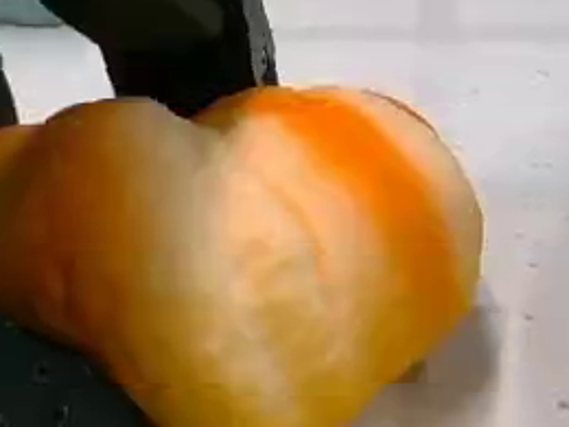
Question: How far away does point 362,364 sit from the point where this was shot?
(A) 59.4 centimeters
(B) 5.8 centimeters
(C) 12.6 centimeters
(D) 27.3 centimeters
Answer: (C)

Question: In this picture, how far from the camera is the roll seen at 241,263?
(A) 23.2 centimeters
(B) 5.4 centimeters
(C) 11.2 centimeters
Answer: (C)

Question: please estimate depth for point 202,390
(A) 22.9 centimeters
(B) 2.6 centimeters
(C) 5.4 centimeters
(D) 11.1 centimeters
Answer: (D)

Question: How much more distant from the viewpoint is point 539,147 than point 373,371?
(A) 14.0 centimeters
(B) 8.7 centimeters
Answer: (B)

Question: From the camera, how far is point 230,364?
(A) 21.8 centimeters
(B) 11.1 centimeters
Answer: (B)

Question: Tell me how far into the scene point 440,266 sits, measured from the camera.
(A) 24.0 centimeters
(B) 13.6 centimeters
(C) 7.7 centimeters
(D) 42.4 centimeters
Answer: (B)

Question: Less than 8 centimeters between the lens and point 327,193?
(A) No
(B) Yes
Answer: (A)

